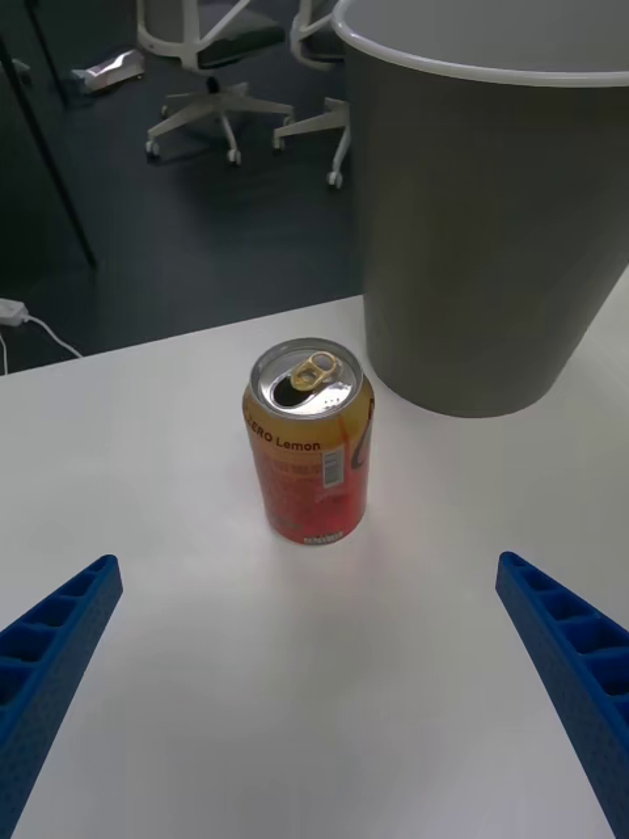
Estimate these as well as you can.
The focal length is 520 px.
A grasp on the can requires a jaw opening of about 5.9cm.
The picture puts the can at a depth of 23.1cm.
